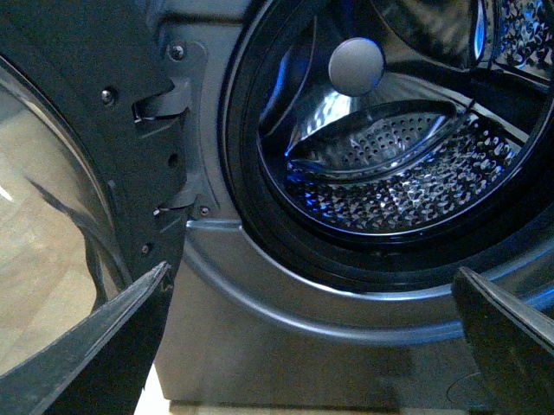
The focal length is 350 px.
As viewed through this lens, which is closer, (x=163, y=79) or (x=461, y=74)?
(x=163, y=79)

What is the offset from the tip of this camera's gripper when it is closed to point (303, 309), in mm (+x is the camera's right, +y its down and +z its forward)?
(23, 103, 331)

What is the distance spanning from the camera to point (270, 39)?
263 mm

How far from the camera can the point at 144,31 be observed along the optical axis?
0.22 metres

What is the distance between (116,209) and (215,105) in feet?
0.40

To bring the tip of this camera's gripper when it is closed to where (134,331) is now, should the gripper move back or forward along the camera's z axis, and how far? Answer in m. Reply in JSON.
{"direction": "back", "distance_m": 0.023}

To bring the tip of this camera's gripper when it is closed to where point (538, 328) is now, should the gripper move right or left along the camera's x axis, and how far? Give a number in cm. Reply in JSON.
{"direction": "right", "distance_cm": 4.5}

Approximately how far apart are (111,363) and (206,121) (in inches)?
10.06

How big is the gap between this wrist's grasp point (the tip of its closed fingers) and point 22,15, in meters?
0.17

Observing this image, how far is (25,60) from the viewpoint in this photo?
0.16 m

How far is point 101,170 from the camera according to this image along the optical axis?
21.1 centimetres

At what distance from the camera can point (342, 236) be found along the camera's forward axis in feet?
1.56

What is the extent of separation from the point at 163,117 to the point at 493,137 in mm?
481

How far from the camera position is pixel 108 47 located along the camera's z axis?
7.87 inches

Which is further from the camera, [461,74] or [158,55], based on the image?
[461,74]

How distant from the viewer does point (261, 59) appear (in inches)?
10.65

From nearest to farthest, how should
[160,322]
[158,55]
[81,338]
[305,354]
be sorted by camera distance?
[81,338] → [160,322] → [158,55] → [305,354]

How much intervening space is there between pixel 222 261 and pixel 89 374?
1.069ft

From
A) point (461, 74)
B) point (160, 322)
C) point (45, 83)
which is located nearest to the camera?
point (160, 322)

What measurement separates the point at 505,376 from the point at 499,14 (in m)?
0.72

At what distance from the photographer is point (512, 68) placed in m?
0.54

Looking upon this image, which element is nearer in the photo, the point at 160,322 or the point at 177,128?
the point at 160,322

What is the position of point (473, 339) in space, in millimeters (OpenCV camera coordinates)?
(51, 33, 89)

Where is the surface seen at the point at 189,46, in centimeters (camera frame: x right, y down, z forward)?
(-6.7, -12.7, 26.2)

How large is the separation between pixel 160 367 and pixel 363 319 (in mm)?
308

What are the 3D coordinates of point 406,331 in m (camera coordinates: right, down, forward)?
(0.170, 0.156, 0.451)

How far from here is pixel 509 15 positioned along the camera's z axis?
0.57 m
